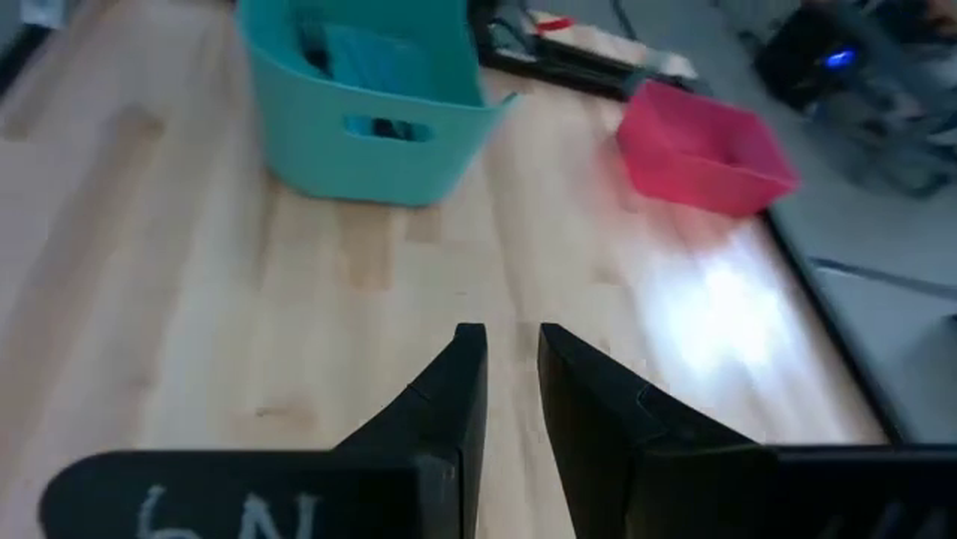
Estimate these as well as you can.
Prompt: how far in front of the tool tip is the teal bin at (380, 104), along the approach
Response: 21.0cm

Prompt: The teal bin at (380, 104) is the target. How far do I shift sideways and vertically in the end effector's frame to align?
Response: left by 6.8cm, then up by 4.4cm

